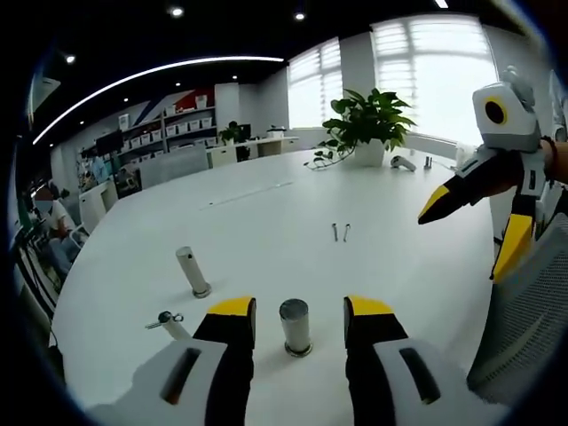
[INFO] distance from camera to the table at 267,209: 16.5 inches
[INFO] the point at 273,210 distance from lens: 16.1 inches
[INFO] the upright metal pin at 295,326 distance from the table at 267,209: 12.9 inches
